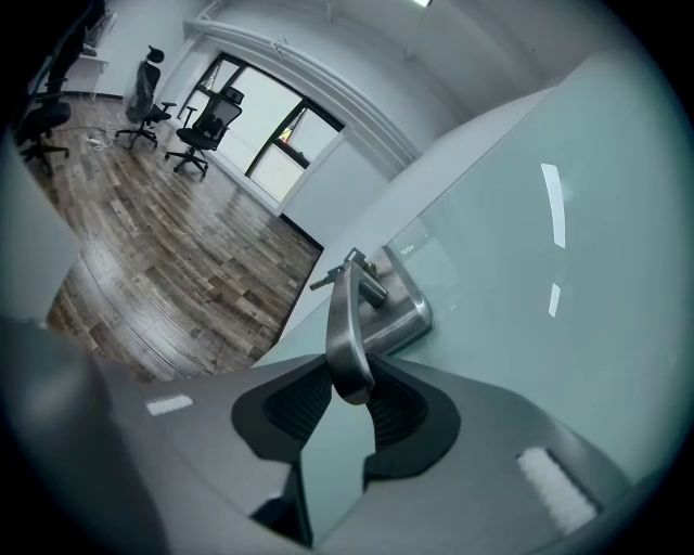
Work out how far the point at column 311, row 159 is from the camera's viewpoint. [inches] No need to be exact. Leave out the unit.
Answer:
81
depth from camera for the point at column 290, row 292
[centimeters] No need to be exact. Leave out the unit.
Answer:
149
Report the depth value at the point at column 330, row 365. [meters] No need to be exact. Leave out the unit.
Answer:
0.08
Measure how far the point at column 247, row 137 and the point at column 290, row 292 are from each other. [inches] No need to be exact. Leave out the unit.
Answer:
97
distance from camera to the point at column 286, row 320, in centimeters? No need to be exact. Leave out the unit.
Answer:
124
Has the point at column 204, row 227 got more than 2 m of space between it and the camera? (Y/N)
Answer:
N
